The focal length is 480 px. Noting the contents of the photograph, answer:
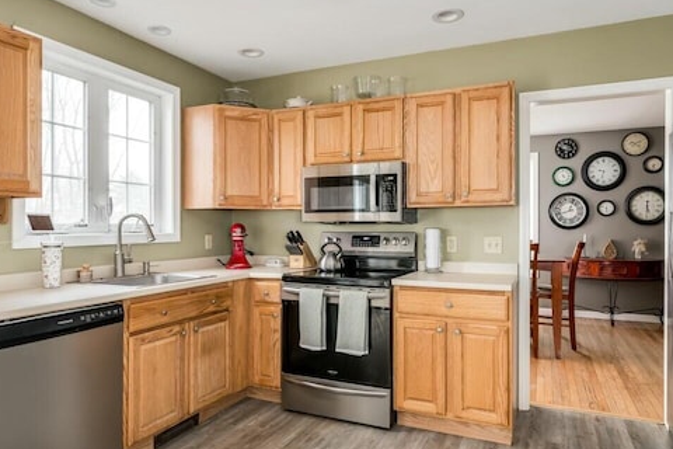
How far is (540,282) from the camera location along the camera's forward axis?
6351mm

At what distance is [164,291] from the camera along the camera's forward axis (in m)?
2.68

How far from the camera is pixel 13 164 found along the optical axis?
2.26 m

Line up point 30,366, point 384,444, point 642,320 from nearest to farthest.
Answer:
point 30,366
point 384,444
point 642,320

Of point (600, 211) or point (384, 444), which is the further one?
point (600, 211)

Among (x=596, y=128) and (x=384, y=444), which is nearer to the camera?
(x=384, y=444)

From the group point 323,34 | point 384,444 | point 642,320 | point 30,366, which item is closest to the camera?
point 30,366

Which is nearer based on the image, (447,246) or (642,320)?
(447,246)

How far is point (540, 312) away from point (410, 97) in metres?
4.31

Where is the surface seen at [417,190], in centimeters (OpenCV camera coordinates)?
(55, -23, 327)

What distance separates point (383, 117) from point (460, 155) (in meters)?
0.61

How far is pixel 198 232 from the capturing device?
3.86 m

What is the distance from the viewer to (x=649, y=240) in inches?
236

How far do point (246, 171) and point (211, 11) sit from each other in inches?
46.3

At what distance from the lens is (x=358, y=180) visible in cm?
339

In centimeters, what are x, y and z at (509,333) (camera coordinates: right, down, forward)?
(98, 62, 267)

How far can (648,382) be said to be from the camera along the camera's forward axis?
12.2ft

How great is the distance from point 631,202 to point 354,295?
4.86 meters

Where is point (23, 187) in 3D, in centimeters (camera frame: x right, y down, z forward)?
(-147, -17, 231)

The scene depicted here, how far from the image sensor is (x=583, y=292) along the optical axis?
6323 mm

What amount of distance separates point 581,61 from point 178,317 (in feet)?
9.84

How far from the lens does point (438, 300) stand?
112 inches

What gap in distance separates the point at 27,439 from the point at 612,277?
5.93 metres
